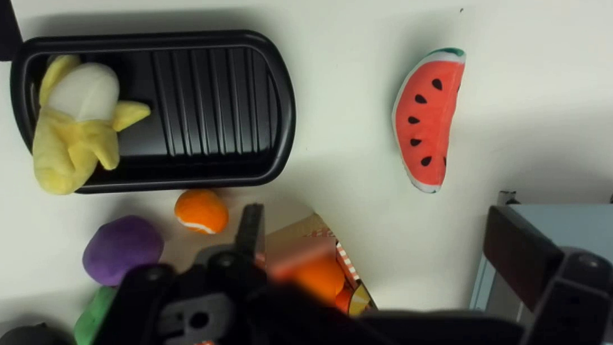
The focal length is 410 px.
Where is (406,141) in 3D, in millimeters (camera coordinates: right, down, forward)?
(96, -30, 397)

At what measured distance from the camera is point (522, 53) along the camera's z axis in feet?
1.333

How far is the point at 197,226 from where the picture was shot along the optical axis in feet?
1.344

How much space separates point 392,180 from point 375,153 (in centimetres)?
3.9

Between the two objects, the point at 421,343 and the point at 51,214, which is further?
the point at 51,214

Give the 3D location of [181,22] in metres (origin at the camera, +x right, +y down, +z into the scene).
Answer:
(-0.116, -0.138, 0.374)

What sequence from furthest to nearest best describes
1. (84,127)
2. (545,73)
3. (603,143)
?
(603,143) → (545,73) → (84,127)

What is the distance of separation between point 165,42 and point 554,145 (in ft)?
1.344

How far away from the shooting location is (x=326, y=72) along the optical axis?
0.401 m

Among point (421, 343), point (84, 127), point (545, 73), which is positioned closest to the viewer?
point (421, 343)

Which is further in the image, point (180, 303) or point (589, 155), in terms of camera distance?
point (589, 155)

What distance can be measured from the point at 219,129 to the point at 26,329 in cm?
35.4

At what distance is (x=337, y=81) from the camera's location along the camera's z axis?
40.5 cm

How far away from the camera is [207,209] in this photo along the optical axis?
40.7 cm

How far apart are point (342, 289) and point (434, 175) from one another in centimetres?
17.7

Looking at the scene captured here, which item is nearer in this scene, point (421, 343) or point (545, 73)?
point (421, 343)

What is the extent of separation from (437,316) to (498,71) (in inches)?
14.84

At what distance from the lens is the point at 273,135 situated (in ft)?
1.358

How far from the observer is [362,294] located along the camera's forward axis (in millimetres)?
389

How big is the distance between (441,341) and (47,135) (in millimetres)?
359

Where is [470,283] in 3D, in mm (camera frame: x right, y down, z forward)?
(207, 141, 532)

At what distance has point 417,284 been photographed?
0.527 m

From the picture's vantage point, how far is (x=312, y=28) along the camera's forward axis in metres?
0.384
